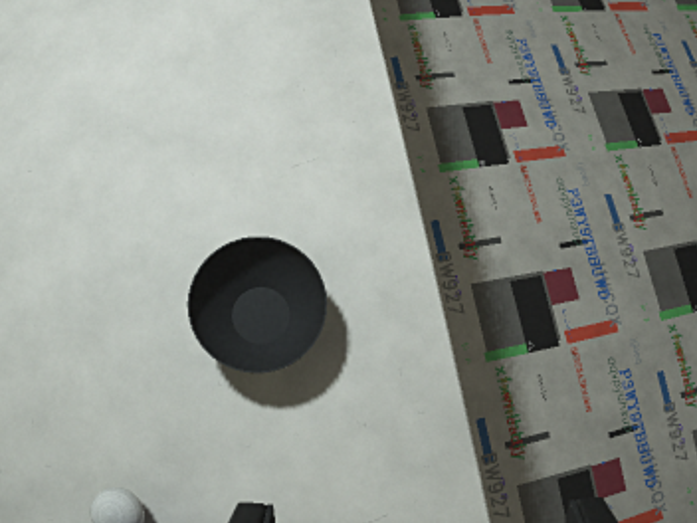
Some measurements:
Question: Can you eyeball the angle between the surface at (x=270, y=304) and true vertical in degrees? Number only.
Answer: 90

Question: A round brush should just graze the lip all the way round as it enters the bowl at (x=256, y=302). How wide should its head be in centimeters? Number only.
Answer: 10.5

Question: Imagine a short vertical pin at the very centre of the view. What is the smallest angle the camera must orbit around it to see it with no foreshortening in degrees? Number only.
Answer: 72

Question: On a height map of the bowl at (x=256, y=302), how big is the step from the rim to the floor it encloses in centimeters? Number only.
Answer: 4.2

